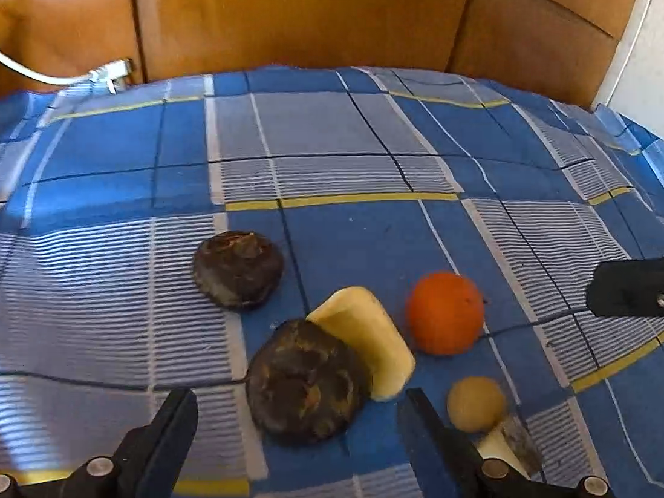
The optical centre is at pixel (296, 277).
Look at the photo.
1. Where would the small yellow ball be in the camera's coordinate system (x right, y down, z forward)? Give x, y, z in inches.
(3.0, 1.8, 5.6)
